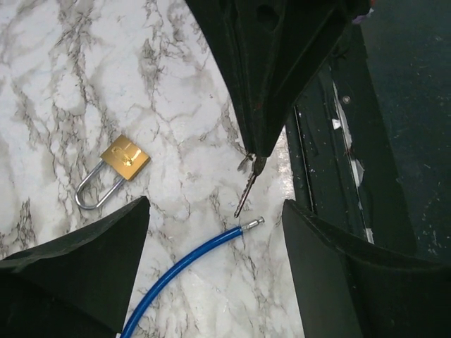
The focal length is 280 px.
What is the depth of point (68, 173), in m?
0.40
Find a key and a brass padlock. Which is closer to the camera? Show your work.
Key: pixel (258, 163), depth ≈ 16.6 cm
Brass padlock: pixel (122, 155), depth ≈ 38.8 cm
Compare the depths: 16.6 < 38.8
Closer to the camera: key
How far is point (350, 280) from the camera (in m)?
0.07
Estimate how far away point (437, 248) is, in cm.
35.9
